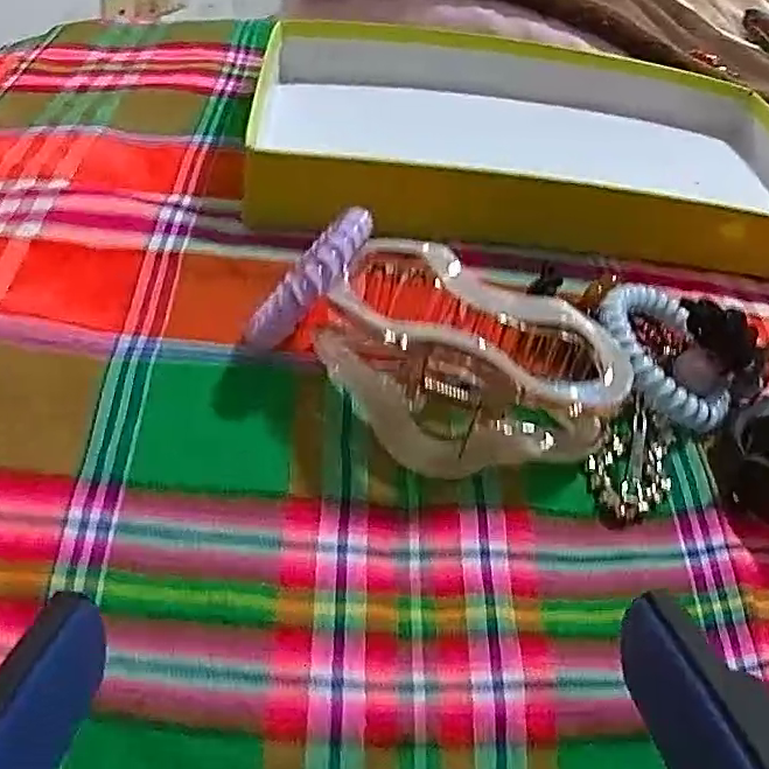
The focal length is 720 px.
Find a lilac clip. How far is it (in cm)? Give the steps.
Pixel: (309, 275)
Opposite edges: (253, 350), (368, 213)
Size in pixels = √((368 - 253)² + (350 - 213)²) = 179 px
True size ≈ 5.0 cm
Distance from the camera = focal length · true size / size in pixels = 720 · 5.0 / 179 = 20.1 cm
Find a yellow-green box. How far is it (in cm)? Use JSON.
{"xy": [521, 207], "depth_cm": 25.1}
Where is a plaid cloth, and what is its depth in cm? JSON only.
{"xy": [252, 532], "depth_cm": 17.7}
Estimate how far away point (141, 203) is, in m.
0.263
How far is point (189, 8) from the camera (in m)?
1.262
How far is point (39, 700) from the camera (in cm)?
8.6
